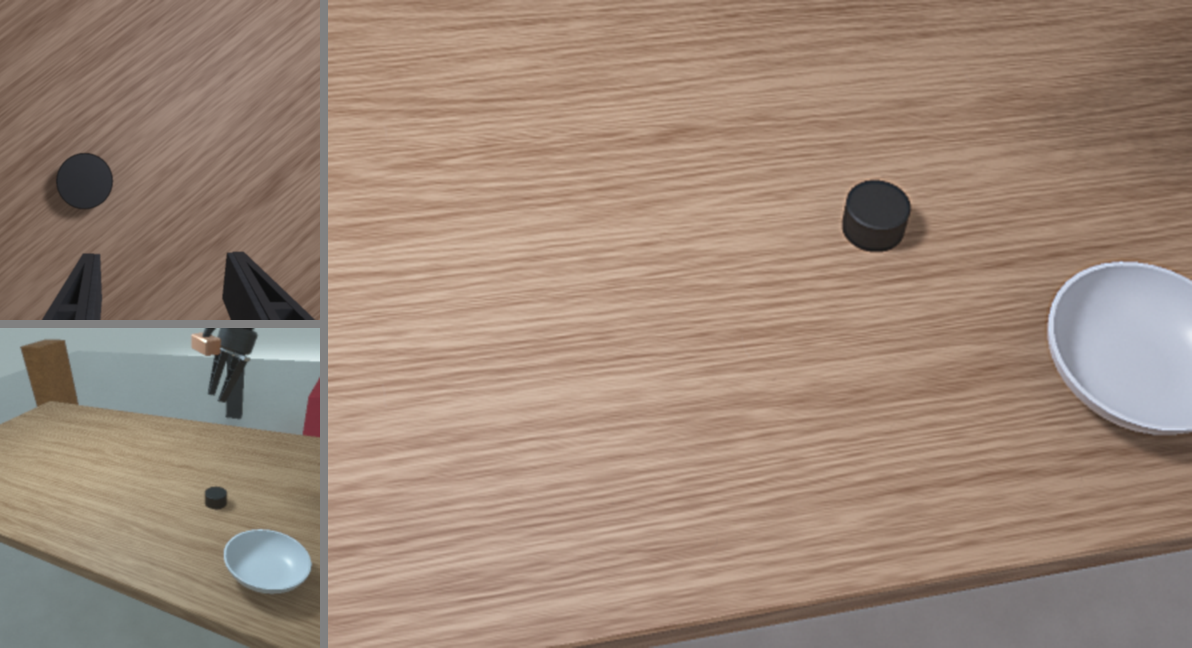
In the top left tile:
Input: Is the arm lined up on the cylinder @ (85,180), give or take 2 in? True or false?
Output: false
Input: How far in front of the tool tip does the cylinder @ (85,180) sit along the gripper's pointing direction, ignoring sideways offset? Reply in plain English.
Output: Approx. 7.1 in.
